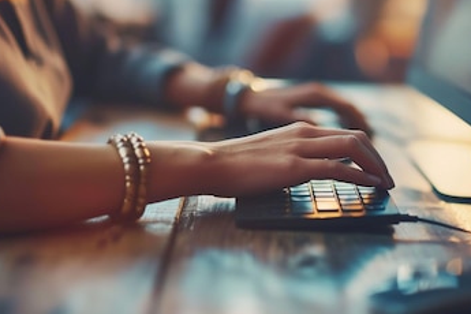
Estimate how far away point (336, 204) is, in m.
0.645
